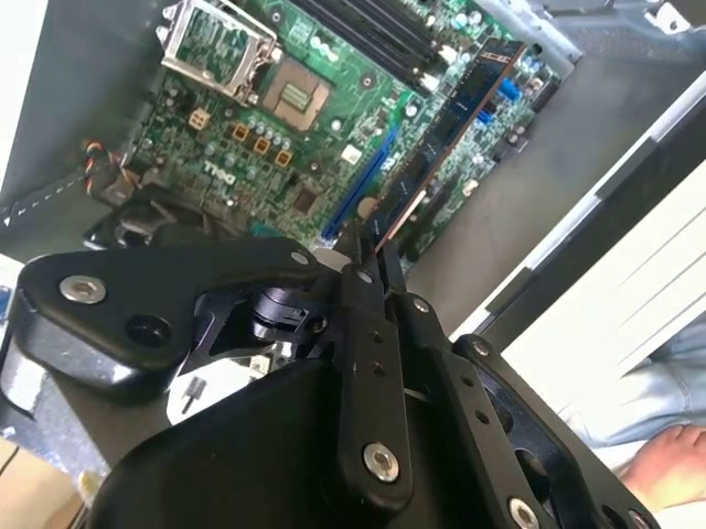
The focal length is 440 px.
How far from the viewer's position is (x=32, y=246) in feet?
0.745

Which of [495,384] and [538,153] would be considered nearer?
[495,384]

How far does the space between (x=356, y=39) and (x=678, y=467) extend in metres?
0.788

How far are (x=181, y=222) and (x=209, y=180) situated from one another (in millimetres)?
75

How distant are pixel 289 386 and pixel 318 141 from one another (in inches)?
11.18

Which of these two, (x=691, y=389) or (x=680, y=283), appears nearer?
(x=680, y=283)

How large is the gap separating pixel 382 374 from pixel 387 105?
0.917 ft

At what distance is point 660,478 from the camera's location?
2.220ft

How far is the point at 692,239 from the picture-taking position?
40.4 centimetres

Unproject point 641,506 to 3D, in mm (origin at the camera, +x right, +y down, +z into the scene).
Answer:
(55, 46, 81)

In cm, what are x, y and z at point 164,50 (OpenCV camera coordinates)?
(-12.2, -14.0, 28.3)

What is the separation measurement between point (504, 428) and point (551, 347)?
1.325 ft

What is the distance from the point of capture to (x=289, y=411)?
74 mm

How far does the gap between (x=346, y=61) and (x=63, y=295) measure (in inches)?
11.32

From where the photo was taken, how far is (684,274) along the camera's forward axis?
426 millimetres

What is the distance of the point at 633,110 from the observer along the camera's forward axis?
238 mm

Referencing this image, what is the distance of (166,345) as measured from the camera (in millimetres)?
69

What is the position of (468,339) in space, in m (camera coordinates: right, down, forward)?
(0.031, 0.021, 0.118)

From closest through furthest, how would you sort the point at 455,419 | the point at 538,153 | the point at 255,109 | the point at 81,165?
the point at 455,419 → the point at 81,165 → the point at 538,153 → the point at 255,109

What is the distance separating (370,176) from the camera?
0.348 meters

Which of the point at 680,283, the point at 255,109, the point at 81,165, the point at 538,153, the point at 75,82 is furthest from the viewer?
the point at 680,283

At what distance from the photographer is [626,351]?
47.5 cm

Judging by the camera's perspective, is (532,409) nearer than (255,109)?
Yes
